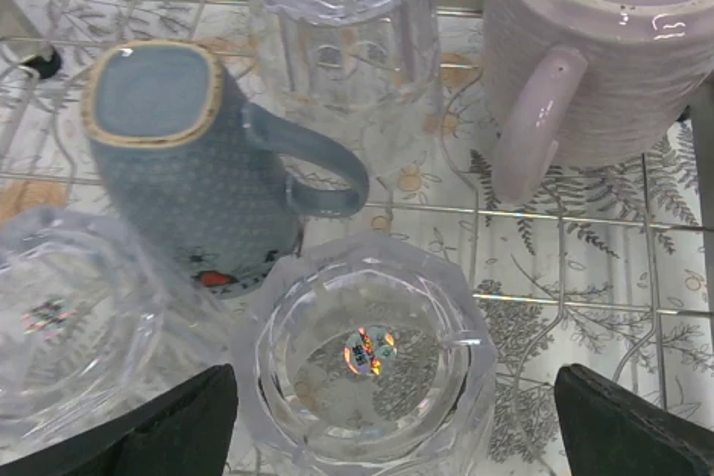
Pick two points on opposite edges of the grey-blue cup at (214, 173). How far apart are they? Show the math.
Actual size ≈ 9.5 cm
Edges: (88, 83), (299, 234)
Size in the image = √((299 - 88)² + (234 - 83)²) = 259 px
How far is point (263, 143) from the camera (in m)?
0.198
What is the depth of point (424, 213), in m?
0.319
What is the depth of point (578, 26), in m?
0.193
